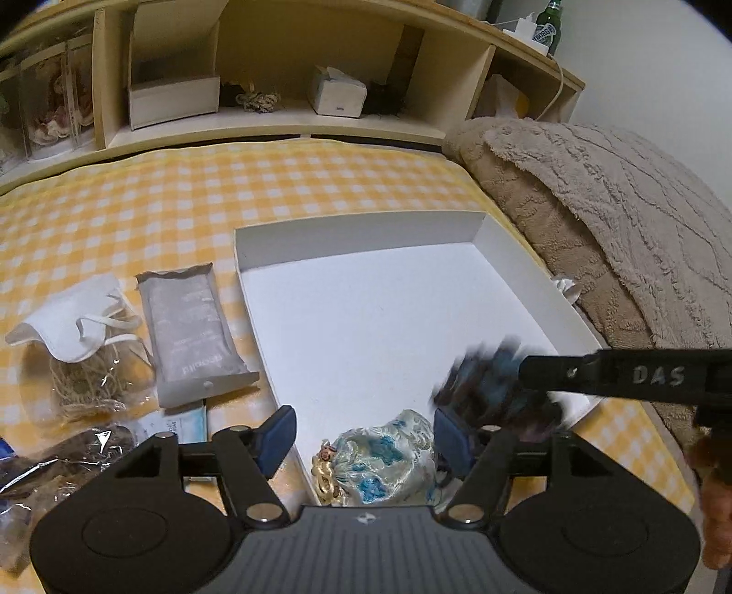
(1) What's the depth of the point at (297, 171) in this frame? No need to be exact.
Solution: It's 45 centimeters away.
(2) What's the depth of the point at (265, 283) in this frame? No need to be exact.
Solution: It's 31 centimeters away.
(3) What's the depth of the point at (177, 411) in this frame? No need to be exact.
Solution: It's 22 centimeters away.
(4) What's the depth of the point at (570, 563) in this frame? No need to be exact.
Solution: It's 4 centimeters away.
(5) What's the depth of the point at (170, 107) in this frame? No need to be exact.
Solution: It's 44 centimeters away.
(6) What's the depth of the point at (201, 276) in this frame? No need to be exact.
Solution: It's 29 centimeters away.
